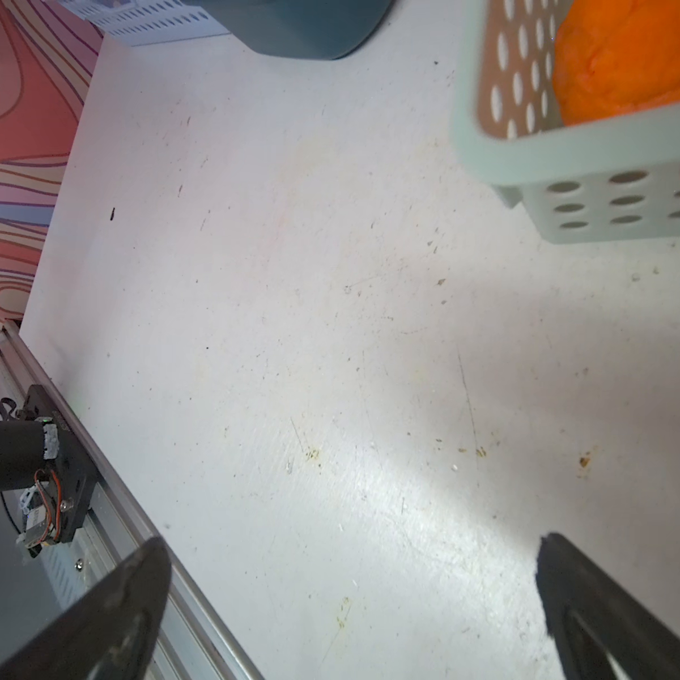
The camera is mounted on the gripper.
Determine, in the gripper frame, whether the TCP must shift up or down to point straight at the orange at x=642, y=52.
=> Up.
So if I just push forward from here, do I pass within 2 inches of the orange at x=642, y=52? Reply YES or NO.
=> NO
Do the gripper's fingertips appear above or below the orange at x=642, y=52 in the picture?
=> Below.
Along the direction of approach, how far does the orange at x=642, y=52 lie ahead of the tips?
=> Approximately 5.9 centimeters.
